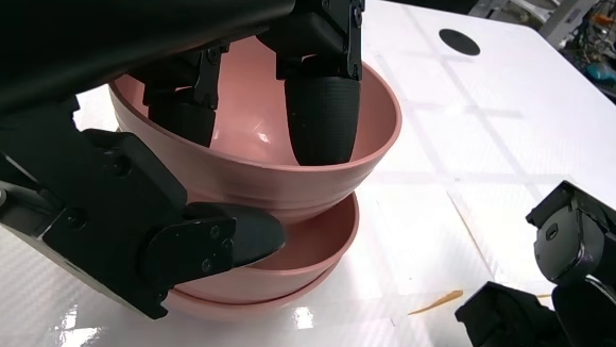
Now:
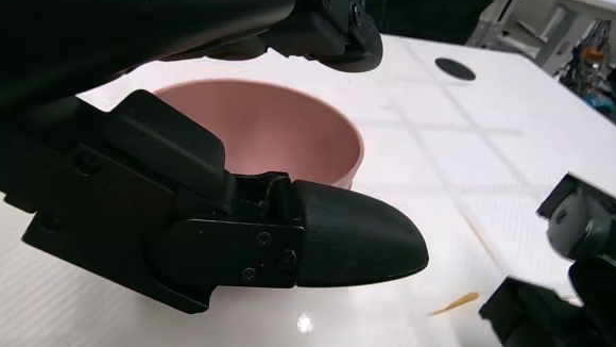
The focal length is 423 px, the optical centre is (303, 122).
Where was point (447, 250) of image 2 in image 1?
[435, 244]
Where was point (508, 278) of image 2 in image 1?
[489, 282]
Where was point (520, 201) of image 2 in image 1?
[514, 192]
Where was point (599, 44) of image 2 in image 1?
[610, 9]
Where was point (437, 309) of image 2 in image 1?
[420, 307]
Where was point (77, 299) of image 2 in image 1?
[49, 295]
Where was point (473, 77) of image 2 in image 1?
[477, 51]
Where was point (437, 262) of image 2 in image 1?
[423, 257]
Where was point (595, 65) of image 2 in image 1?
[604, 31]
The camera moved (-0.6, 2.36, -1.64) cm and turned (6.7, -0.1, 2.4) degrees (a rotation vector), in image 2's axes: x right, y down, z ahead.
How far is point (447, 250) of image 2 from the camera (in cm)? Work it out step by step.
In image 1: (435, 244)
Lens distortion: small
With the camera's turn undone = (435, 244) rotated by (-6.7, 0.1, -2.4) degrees = (448, 294)
Shift in y = 294 − 250 = 44 px
Pixels from centre = 294 − 122 = 172 px
Depth = (focal length × move down − pixels from centre × move ahead) / shift = (423 × 2.36 − 172 × (-1.64)) / 44 = (998.28 − (-282.08)) / 44 = 1280.36 / 44 = 29.1 cm
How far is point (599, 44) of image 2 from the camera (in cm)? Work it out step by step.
In image 1: (610, 9)
Lens distortion: small
With the camera's turn undone = (610, 9) rotated by (-6.7, 0.1, -2.4) degrees = (599, 48)
Shift in y = 48 − 44 = 4 px, too small to triangulate
Estimated depth ≈ 249.7 cm
